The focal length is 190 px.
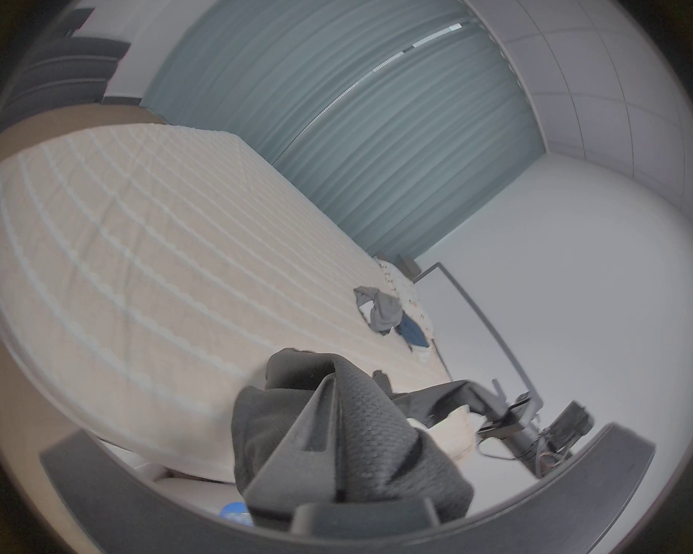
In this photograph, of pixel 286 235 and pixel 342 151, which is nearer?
pixel 286 235

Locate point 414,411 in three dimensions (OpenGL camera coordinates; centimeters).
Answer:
(8.5, -16.8, -20.1)

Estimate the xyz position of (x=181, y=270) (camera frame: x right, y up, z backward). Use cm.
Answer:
(-30.0, 1.2, -28.2)

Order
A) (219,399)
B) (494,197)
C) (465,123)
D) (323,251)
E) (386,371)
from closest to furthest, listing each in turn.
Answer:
(219,399)
(386,371)
(323,251)
(465,123)
(494,197)

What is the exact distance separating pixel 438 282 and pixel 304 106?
6.122 feet

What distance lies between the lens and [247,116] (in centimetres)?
113.5

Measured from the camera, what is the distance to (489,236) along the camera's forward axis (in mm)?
1523

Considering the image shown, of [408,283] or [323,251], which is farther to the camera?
[408,283]

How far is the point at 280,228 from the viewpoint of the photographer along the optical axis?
0.681 m

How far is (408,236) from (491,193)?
1.092m

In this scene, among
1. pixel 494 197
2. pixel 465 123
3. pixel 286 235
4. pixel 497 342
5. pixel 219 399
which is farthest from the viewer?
pixel 494 197

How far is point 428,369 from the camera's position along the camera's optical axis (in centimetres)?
94.9

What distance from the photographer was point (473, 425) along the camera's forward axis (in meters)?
0.799

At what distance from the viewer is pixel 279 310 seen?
427 millimetres

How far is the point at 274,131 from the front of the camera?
124.4 cm

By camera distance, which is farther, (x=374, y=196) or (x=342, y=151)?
(x=374, y=196)

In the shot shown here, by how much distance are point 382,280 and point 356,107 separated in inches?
54.68

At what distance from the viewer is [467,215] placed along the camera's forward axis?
1826mm

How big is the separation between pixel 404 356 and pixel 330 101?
1798mm

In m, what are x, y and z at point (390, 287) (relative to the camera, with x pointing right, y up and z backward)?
(0.333, -0.081, -1.417)

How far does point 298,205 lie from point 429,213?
1359 millimetres

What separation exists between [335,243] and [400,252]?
1120mm

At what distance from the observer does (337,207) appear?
5.479 feet
